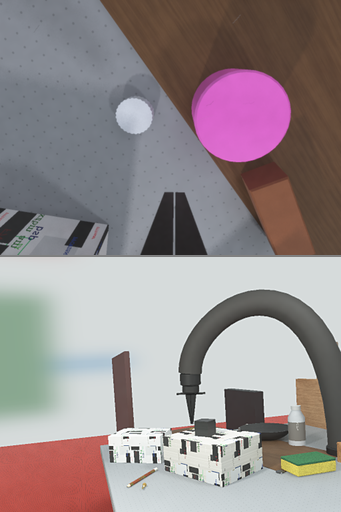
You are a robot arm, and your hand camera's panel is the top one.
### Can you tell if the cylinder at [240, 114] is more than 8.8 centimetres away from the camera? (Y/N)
Y

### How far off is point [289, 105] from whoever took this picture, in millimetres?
131 millimetres

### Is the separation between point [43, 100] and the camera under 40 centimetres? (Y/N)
Y

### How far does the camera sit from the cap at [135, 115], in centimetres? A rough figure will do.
16 centimetres

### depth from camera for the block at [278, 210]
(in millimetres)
161 millimetres

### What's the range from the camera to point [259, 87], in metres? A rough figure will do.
0.13 metres

